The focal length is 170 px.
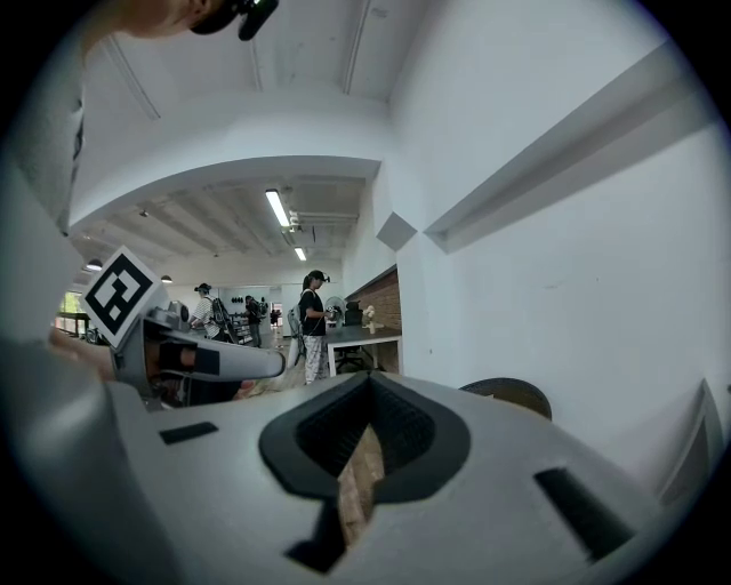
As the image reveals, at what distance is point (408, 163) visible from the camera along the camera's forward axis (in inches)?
42.42

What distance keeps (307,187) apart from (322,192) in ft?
0.944

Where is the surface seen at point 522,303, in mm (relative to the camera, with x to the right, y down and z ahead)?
(627, 57, 556)

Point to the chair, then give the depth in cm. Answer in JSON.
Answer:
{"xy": [509, 391], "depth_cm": 53.8}

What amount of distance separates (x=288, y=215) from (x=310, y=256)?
2.294 m

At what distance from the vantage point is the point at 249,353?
12.7cm

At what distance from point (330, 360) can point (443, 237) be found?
1.393m

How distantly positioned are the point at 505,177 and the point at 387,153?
0.909 metres

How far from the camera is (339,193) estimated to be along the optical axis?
286.8cm

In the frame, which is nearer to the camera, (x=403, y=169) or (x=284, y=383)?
(x=403, y=169)

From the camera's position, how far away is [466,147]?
0.563m

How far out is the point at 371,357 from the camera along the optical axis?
3.062 m

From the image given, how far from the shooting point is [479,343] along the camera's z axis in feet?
2.562

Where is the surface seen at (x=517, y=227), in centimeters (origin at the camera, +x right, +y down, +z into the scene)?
(61.3, -25.0, 54.7)

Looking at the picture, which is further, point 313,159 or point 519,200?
point 313,159

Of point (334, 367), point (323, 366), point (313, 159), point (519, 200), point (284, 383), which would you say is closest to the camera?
point (519, 200)

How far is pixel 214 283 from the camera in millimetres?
4483

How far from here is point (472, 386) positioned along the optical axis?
0.698 meters
